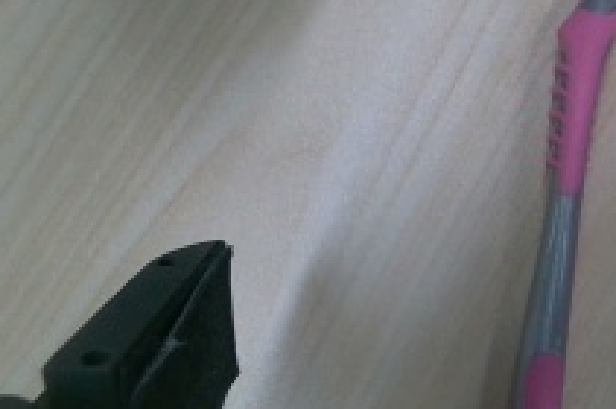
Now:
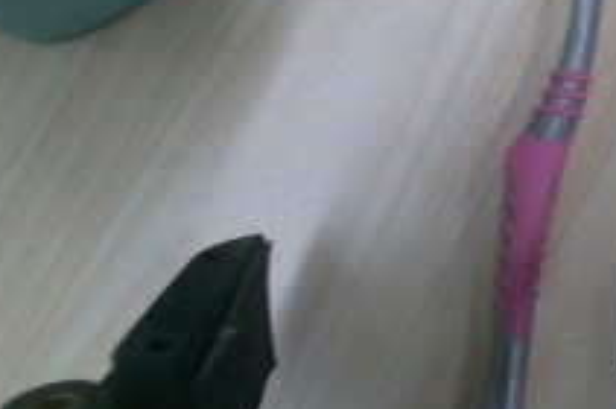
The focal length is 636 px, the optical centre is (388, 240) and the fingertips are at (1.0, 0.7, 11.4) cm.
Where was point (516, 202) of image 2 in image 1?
[569, 70]
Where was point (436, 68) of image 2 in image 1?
out of view
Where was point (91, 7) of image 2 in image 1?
out of view
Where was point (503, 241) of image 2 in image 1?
[557, 106]
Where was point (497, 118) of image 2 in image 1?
[548, 6]
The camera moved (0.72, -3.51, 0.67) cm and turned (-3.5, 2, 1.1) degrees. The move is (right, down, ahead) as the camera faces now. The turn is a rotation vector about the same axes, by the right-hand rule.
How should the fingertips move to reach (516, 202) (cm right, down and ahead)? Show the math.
Same point in image 1: (569, 70)
Lens distortion: small
Corrected for the turn = (569, 70) rotated by (3.5, -2, -1.1) degrees = (545, 26)
Disparity in y = 26 - 202 = -176 px
Pixels from centre = 26 - 240 = -214 px
Depth = (focal length * move down - pixels from centre * move ahead) / disparity = (636 * (-3.51) - (-214) * 0.67) / (-176) = (-2232.36 - (-143.38)) / (-176) = -2088.98 / (-176) = 11.9 cm
Right of the camera = (x - centre x) * depth / focal length = (516 - 388) * 11.9 / 636 = 2.4 cm
Down from the camera = (y - centre y) * depth / focal length = (202 - 240) * 11.9 / 636 = -0.7 cm
From the fingertips = (right, down, depth) - fingertips = (2.4, -0.7, 11.9) - (1.0, 0.7, 11.4) = (1.4, -1.4, 0.5) cm
Between the fingers? maybe
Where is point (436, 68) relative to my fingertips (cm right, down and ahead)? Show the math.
Same point in image 1: out of view, so can't triangulate
Depth by eye ~ 12.9 cm
Right of the camera = (x - centre x) * depth / focal length = (436 - 388) * 12.9 / 636 = 1.0 cm
Down from the camera = (y - centre y) * depth / focal length = (68 - 240) * 12.9 / 636 = -3.5 cm
From the fingertips = (right, down, depth) - fingertips = (1.0, -3.5, 12.9) - (1.0, 0.7, 11.4) = (0.0, -4.2, 1.5) cm
Between the fingers? no
